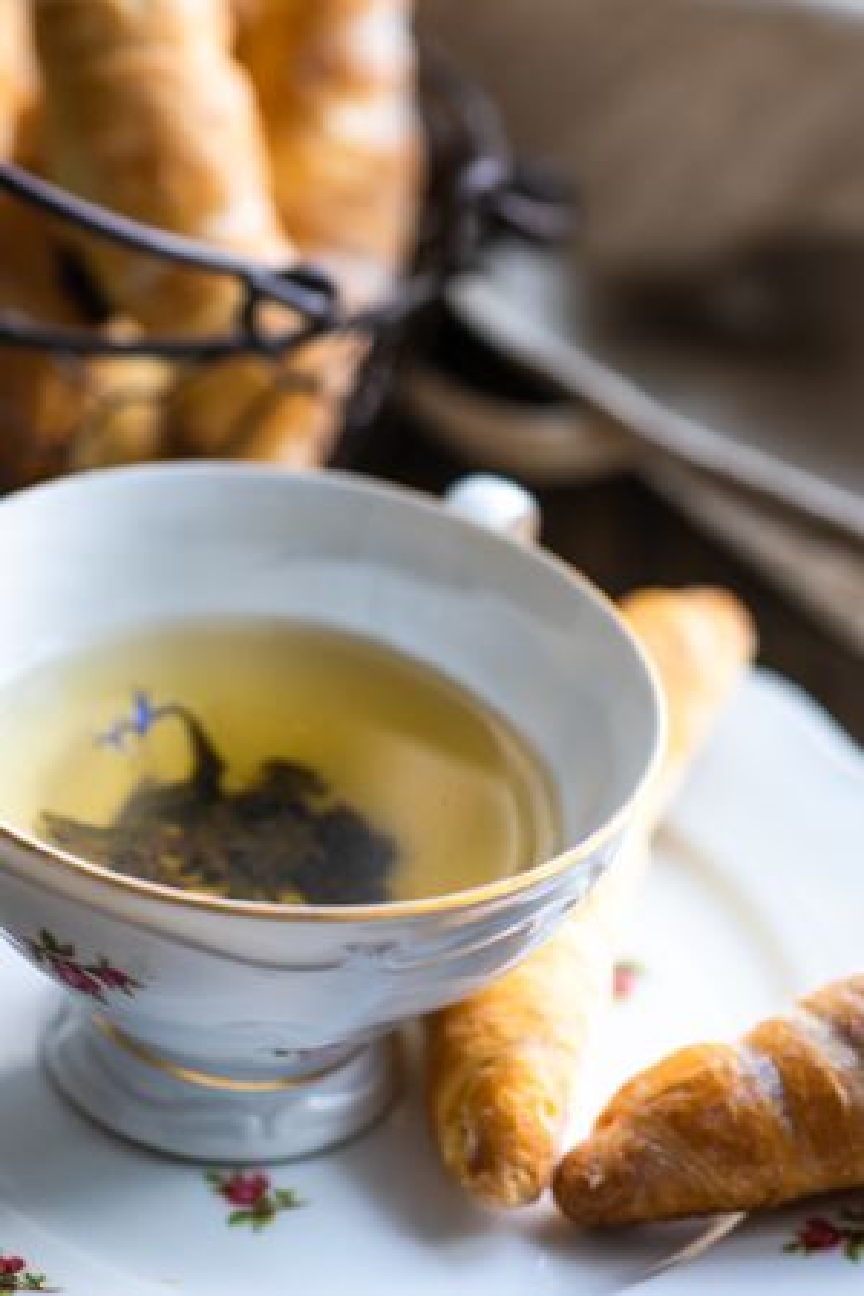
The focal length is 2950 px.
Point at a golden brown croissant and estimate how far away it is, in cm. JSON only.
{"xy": [574, 969], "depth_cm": 41.7}
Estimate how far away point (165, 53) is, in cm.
52.0
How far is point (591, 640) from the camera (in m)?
0.434
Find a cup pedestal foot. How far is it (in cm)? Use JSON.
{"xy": [214, 1101], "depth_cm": 39.5}
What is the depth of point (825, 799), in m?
0.481
